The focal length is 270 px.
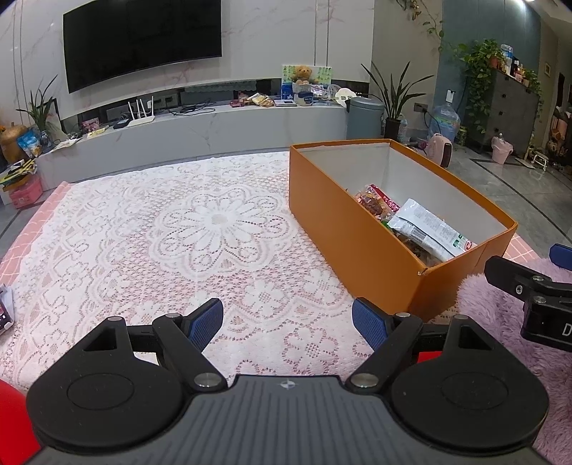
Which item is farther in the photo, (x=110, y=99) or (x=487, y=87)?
(x=487, y=87)

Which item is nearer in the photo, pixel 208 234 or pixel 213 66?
pixel 208 234

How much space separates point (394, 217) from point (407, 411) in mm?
327

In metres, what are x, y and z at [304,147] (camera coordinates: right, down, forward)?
(0.026, -0.142, 0.397)

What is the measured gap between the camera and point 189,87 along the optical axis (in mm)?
1609

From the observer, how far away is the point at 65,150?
133.2 cm

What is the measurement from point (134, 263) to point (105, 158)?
1.646 meters

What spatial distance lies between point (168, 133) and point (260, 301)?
1.620 m

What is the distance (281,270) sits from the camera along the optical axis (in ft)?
1.143

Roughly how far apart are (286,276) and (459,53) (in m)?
2.671

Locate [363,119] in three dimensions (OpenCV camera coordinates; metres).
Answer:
(0.490, -0.775, 1.561)

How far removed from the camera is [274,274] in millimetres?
344

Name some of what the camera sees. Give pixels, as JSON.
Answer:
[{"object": "white lace cloth", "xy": [179, 233]}]

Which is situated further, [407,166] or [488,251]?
[407,166]

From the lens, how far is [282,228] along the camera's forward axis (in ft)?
1.370

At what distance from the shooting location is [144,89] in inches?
58.74

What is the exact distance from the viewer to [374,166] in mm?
472

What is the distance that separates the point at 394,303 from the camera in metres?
0.236
